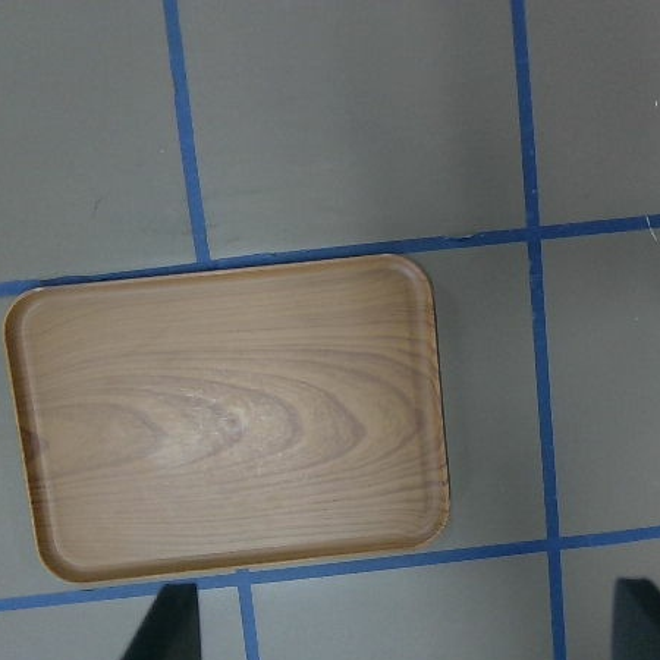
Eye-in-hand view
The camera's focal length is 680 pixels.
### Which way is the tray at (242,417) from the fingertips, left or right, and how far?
left 4 inches

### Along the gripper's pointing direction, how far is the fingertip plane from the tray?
14 inches

